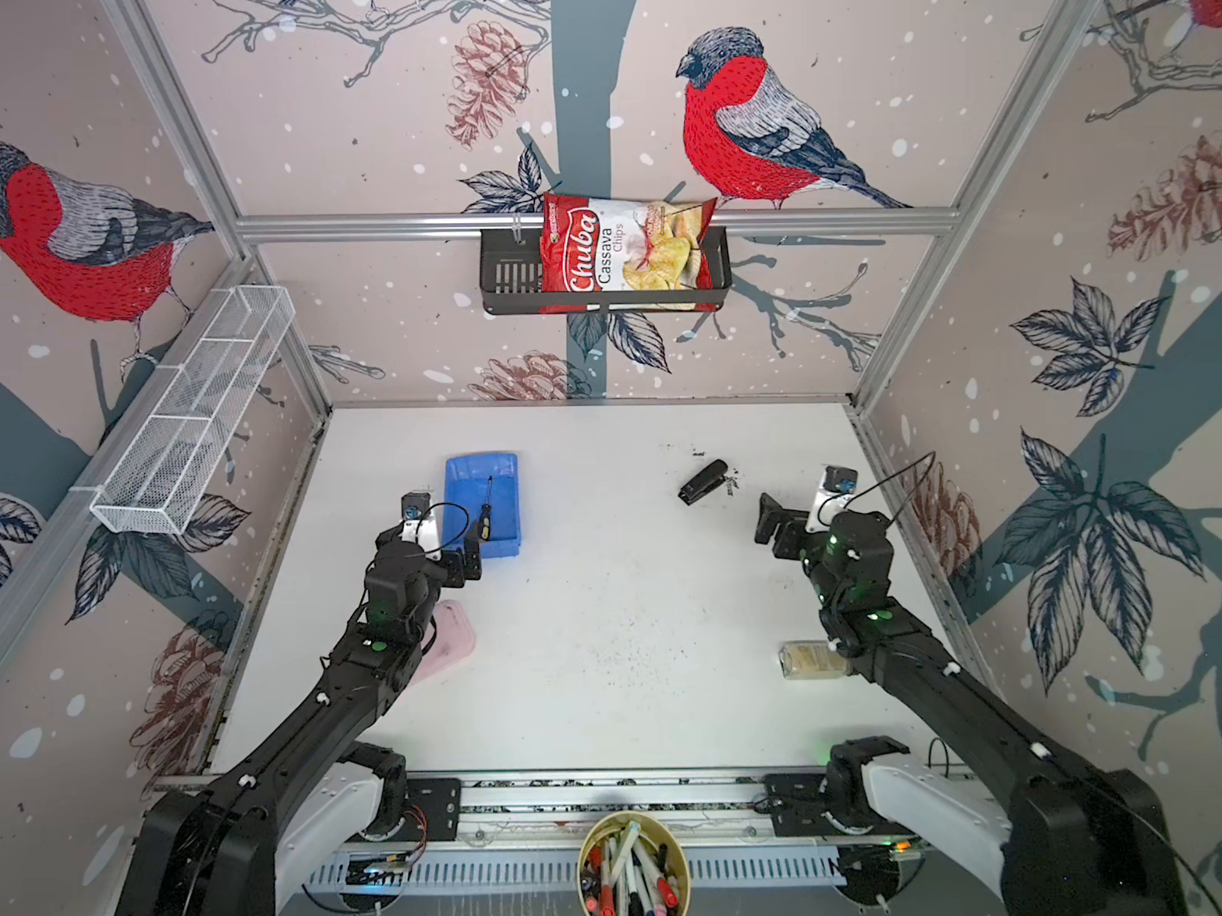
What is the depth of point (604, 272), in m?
0.90
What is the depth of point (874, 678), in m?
0.60
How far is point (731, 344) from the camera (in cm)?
117.7
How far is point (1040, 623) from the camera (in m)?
0.81
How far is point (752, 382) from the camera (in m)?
1.25
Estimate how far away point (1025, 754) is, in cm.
44.9
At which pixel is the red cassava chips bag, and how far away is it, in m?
(587, 243), 0.890 m
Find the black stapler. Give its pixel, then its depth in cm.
(711, 477), 106.0 cm
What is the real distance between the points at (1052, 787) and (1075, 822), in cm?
2.3
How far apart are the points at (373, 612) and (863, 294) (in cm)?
102.2
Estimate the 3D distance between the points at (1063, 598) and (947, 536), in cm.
24.0
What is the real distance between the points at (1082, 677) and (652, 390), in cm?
82.6
